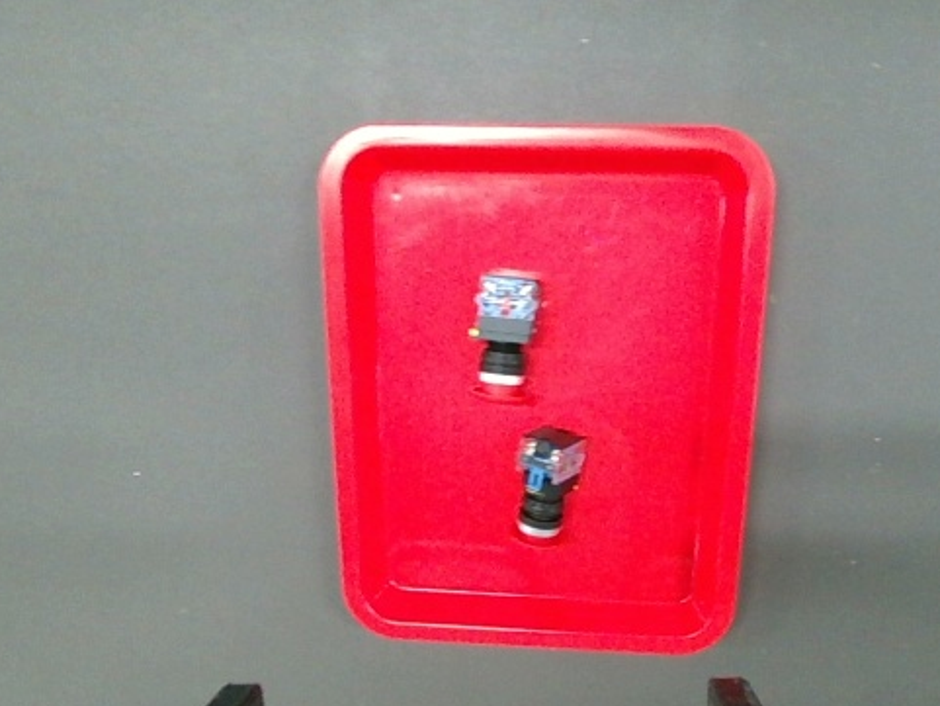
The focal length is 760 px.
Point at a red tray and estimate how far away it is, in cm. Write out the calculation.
Pixel: (641, 221)
Edge pixels: (542, 643), (546, 127)
Size in the image = sqrt((546 - 542)**2 + (643 - 127)**2) = 516 px
Actual size ~ 32.8 cm
Depth = focal length * actual size / size in the image = 760 * 32.8 / 516 = 48.3 cm
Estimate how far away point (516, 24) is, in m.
0.441
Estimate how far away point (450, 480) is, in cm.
51.9
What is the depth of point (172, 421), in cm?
52.4
